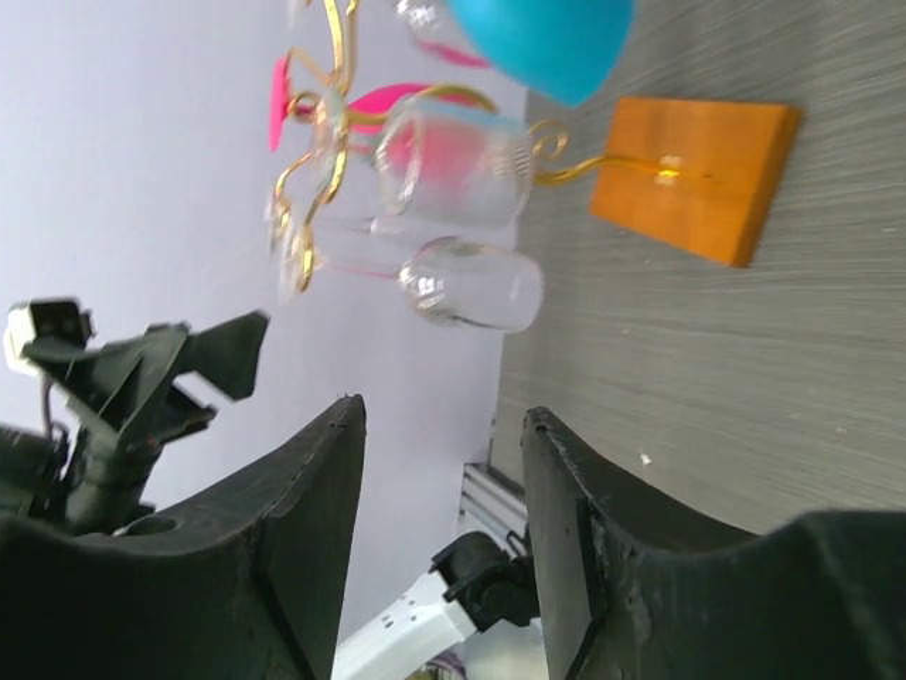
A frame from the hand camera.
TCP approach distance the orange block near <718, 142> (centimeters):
35.2
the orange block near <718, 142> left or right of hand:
right
